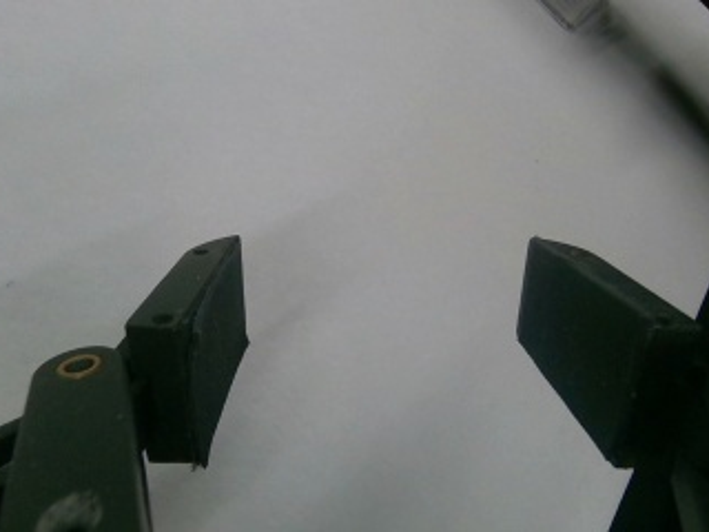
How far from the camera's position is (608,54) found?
1.095 feet

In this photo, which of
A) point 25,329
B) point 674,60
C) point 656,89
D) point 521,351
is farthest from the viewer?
point 674,60

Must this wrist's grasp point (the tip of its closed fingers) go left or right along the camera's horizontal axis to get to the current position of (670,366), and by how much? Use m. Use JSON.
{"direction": "right", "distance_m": 0.041}

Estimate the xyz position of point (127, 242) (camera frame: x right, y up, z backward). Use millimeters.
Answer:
(-69, 7, -143)

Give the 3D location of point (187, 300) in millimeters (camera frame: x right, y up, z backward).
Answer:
(-26, -5, -74)

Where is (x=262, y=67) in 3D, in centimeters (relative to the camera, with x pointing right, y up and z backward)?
(-3.8, 8.1, -19.5)

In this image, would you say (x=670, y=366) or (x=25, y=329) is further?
(x=25, y=329)

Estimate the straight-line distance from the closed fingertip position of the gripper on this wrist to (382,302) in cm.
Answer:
6.3

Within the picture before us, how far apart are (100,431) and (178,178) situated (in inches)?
4.67

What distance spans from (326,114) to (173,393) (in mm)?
155

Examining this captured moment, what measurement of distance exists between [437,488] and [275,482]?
0.05 m

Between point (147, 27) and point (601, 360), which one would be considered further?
point (147, 27)

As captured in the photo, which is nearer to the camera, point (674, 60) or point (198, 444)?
point (198, 444)

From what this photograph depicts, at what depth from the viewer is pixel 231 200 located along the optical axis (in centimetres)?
16.4

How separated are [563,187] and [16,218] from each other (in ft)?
0.78

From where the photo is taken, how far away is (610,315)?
0.08m

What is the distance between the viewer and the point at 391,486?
149 mm

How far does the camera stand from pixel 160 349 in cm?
6.8

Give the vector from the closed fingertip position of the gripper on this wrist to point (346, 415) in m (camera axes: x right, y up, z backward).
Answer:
(-0.008, -0.045, -0.040)

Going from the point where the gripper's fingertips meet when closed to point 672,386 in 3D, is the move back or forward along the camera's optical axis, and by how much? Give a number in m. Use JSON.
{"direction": "back", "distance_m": 0.039}

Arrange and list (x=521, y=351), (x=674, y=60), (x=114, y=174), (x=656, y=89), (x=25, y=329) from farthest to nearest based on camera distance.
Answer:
(x=674, y=60)
(x=656, y=89)
(x=521, y=351)
(x=114, y=174)
(x=25, y=329)

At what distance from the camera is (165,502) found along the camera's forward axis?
4.76 inches

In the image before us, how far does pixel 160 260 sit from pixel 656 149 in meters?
0.31

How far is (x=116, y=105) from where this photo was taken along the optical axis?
0.16m

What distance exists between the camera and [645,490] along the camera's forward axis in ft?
0.64

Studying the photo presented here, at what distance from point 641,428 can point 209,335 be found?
7.0 cm

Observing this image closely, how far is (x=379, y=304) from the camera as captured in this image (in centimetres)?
17.3
